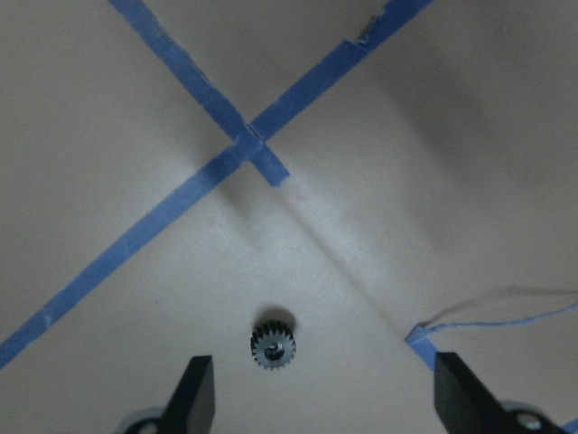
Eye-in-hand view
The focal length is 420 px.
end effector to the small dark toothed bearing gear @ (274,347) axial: 2.0 in
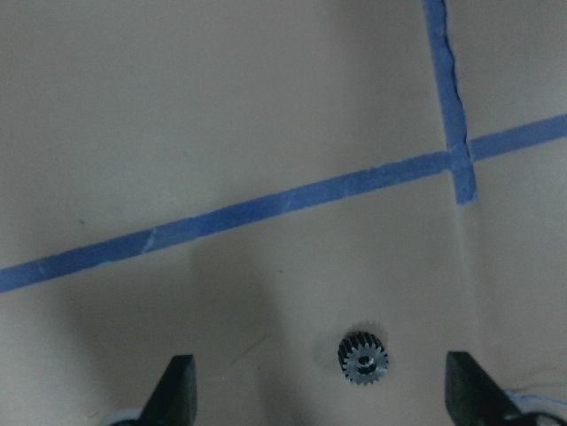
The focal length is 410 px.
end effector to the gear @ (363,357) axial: 1.1 in
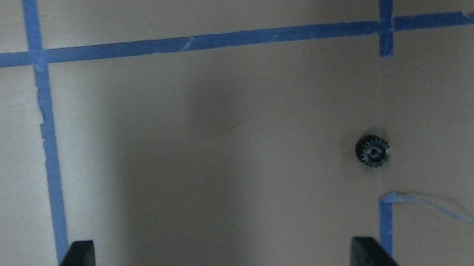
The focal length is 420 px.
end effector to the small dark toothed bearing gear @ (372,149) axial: 5.2 in
